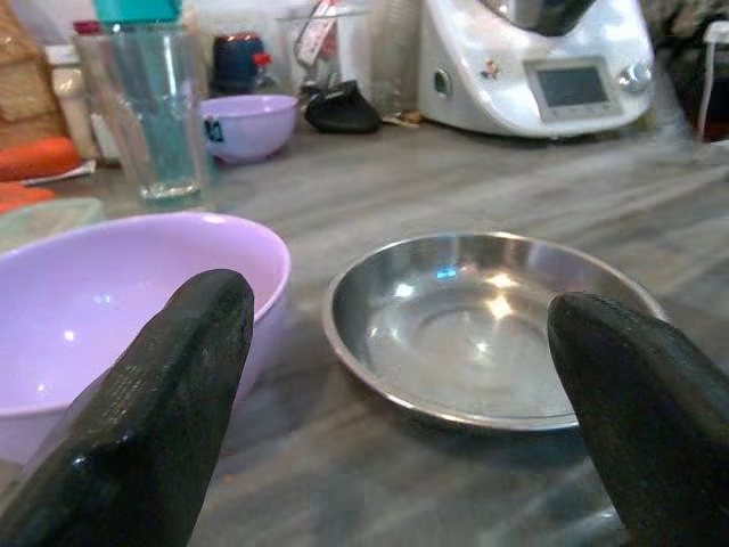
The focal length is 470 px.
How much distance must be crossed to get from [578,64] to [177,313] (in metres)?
0.646

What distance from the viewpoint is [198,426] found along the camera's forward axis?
71 mm

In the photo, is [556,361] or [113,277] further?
[113,277]

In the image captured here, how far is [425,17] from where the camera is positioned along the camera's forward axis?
59.2cm

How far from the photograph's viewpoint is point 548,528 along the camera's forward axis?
0.159m

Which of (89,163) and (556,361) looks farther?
(89,163)

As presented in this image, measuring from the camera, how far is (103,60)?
325mm

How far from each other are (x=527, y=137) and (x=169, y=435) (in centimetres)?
63.6

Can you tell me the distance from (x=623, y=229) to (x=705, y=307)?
4.31 inches

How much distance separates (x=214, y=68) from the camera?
2.078 feet

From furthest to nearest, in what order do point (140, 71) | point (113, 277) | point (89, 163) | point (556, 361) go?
point (89, 163), point (140, 71), point (113, 277), point (556, 361)

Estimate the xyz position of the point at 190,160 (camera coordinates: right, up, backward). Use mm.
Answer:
(-149, 95, -393)

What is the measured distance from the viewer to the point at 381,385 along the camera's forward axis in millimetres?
187

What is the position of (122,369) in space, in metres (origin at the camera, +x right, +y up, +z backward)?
(-0.033, -0.013, -0.064)

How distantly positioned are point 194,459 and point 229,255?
0.178 m

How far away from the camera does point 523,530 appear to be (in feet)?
0.518

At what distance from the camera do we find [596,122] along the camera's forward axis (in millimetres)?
570

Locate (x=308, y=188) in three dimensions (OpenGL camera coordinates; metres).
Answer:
(-0.060, 0.086, -0.476)

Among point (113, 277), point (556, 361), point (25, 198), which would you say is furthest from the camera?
point (25, 198)

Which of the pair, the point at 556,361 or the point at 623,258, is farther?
the point at 623,258

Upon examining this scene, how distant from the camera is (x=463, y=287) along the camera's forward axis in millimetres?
275

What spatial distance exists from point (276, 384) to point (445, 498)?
0.309 ft

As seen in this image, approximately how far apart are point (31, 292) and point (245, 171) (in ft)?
1.142
